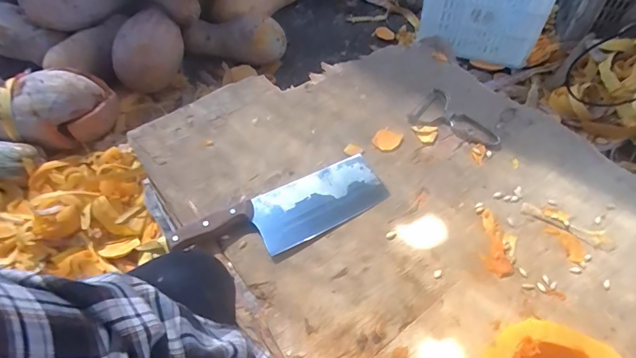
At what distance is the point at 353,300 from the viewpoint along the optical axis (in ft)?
1.74

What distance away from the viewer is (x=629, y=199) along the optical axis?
65.1 cm

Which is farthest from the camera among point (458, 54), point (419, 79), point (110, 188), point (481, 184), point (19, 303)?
point (458, 54)

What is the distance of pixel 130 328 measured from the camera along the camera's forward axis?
0.25 metres

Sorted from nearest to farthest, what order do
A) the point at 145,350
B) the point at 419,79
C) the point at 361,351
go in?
the point at 145,350 → the point at 361,351 → the point at 419,79

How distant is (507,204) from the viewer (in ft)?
2.05

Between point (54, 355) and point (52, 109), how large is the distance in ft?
3.17

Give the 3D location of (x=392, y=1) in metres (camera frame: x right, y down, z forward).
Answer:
(0.275, -0.658, 1.568)

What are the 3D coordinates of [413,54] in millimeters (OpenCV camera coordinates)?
(191, -250, 850)

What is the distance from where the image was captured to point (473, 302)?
53.3cm

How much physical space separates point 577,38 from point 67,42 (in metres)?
1.59

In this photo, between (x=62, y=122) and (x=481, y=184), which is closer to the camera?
(x=481, y=184)

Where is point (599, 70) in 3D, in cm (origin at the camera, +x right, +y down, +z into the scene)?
(85.1, -32.9, 127.9)

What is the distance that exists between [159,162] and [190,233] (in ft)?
0.53

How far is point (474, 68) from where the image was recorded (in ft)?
4.41

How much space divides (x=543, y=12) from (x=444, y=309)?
3.477 ft

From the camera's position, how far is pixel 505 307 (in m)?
0.53

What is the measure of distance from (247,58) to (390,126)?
0.74 metres

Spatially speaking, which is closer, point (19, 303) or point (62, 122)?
point (19, 303)

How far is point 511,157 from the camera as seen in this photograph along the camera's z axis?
685 millimetres

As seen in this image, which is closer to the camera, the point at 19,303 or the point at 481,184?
the point at 19,303

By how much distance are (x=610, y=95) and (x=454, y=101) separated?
745 millimetres

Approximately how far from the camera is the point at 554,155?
70.0cm
